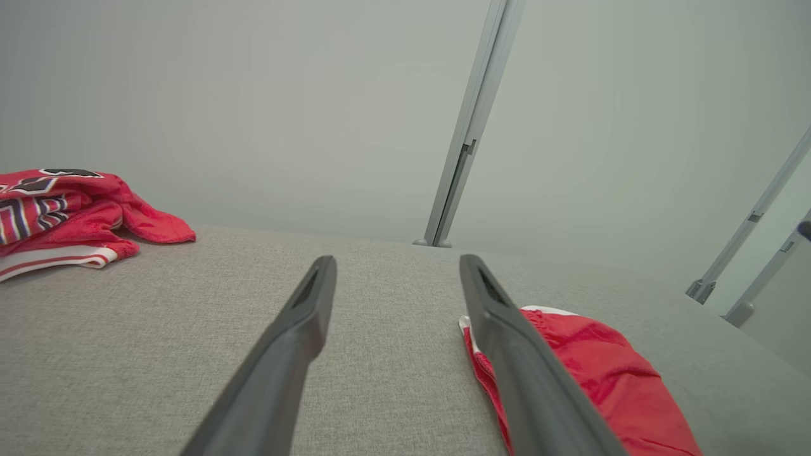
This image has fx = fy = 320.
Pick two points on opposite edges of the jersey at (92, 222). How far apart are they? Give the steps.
Actual size ~ 8.9 cm
Edge pixels: (85, 170), (99, 268)
Apparent size = sqrt((99 - 85)**2 + (268 - 170)**2) = 99 px
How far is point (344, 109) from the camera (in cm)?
60.9
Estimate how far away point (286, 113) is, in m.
0.592
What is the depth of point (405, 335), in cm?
27.4
